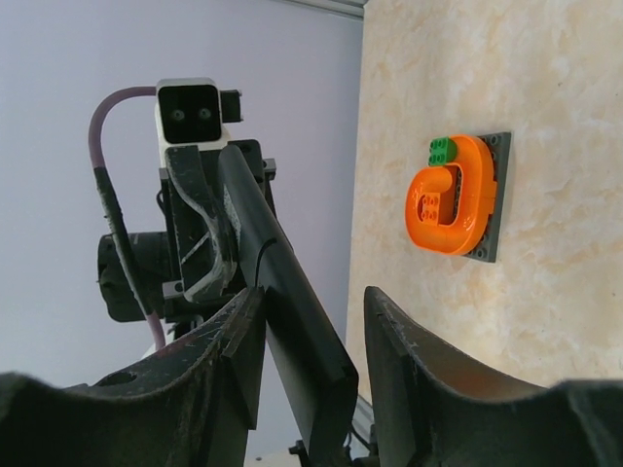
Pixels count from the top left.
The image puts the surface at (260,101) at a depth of seventy-nine centimetres.
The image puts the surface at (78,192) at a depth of seventy-one centimetres.
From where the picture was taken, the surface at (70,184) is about seventy centimetres away.
